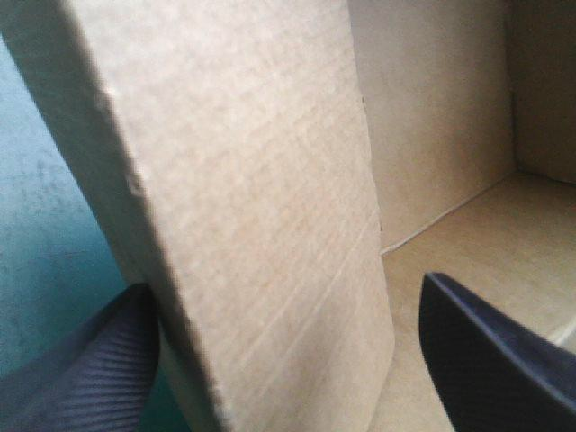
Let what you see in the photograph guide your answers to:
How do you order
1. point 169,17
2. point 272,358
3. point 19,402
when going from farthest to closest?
point 272,358, point 169,17, point 19,402

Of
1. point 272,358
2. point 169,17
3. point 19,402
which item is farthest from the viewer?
point 272,358

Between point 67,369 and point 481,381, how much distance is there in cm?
7.6

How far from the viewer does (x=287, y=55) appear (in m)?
0.13

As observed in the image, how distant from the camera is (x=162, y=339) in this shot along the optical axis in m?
0.13

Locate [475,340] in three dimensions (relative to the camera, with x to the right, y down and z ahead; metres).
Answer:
(0.038, 0.029, 0.089)

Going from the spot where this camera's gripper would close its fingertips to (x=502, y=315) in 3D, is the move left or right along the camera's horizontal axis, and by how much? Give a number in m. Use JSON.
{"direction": "right", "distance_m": 0.044}

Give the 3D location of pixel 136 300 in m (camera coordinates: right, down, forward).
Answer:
(-0.034, 0.025, 0.104)

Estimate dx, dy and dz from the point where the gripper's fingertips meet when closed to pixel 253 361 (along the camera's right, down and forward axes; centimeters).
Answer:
(-1.0, 1.4, 0.0)

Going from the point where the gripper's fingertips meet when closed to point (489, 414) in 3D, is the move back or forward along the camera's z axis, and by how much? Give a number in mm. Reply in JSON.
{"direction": "back", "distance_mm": 35}

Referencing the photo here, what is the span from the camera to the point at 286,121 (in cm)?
13.3

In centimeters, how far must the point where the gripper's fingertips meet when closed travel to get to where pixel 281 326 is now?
1.5

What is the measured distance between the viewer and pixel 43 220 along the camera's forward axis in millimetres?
292

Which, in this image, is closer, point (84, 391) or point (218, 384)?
point (84, 391)

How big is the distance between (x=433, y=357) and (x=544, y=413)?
4.5 centimetres

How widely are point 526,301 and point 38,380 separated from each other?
0.761 feet

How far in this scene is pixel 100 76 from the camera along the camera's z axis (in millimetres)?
80

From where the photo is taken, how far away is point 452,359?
3.96 inches

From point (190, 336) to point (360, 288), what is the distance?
9.9 centimetres

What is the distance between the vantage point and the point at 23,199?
290 millimetres

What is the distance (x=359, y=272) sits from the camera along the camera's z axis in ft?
0.61

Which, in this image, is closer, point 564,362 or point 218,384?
point 564,362

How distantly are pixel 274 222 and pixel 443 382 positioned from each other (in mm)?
58

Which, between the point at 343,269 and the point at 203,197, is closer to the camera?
the point at 203,197

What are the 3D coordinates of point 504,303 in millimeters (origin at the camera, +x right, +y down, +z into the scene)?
(116, 58, 237)

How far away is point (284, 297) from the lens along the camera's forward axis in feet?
0.44

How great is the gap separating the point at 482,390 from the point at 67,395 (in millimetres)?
75
